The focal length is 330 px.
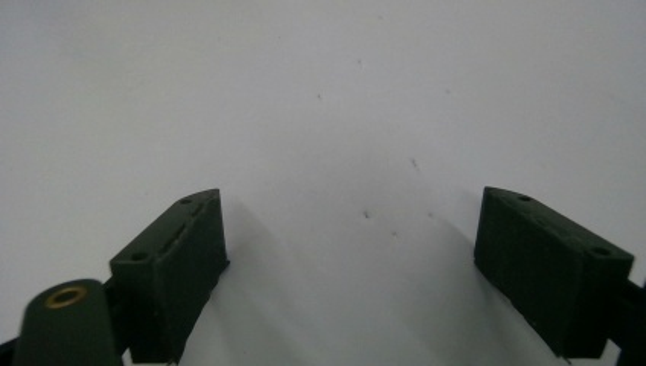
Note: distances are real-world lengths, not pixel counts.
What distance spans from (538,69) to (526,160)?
54 millimetres

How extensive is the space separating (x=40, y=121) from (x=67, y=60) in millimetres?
37

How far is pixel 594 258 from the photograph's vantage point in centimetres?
6.2

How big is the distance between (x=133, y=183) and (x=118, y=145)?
0.072ft

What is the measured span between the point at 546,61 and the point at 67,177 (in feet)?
0.756

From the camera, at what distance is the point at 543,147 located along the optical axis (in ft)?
0.471

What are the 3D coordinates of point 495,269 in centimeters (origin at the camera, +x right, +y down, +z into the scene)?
(4.7, 2.4, 9.0)

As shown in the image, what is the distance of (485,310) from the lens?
111 millimetres

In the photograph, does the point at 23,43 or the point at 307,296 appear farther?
the point at 23,43

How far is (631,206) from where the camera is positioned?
0.433 feet

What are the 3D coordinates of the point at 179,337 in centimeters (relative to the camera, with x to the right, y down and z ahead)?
(-3.0, 3.3, 7.0)

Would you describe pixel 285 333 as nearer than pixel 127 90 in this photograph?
Yes

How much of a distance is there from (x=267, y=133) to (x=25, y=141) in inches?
4.37

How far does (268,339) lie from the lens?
0.116 meters

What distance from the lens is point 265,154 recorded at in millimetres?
144

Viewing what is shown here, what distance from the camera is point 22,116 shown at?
0.510 ft

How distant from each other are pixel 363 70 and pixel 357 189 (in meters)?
0.063

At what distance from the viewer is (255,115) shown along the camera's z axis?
0.501 feet

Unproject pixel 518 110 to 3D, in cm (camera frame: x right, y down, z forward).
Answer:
(9.0, -3.3, 15.2)

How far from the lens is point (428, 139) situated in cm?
14.6

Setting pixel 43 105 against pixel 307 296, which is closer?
pixel 307 296
